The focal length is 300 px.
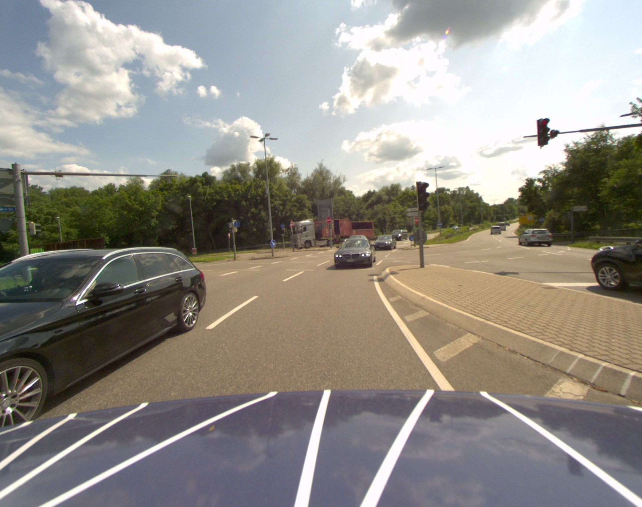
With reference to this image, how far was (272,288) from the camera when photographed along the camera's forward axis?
406 inches

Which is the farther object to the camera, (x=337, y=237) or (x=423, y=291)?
(x=337, y=237)

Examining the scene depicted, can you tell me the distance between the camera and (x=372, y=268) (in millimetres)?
14880

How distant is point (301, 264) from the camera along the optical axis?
1894cm

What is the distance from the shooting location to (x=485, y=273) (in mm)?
11734

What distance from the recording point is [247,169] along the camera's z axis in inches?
2535

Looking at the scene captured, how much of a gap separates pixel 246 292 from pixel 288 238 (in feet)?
137

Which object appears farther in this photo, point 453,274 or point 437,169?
point 437,169

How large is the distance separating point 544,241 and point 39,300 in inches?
1141

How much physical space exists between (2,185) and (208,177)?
36.6 metres

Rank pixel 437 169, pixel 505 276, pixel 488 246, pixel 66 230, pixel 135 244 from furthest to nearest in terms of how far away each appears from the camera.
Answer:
1. pixel 66 230
2. pixel 135 244
3. pixel 437 169
4. pixel 488 246
5. pixel 505 276

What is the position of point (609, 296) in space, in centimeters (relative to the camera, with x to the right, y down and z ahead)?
(683, 101, 712)

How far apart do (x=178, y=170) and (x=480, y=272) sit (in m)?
71.0

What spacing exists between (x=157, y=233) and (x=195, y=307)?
180 feet

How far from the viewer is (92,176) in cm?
1609

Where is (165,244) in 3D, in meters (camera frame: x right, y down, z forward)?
(-27.73, -1.64, 54.99)

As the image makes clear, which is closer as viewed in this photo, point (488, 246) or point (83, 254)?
point (488, 246)

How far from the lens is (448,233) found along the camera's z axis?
45.6 meters

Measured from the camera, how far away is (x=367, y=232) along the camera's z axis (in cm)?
4899

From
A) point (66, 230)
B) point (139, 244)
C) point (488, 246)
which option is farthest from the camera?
point (66, 230)

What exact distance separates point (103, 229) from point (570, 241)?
2480 inches

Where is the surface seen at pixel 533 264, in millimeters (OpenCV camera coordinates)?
(9739, 478, 13755)

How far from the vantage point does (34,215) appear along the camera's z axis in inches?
2340
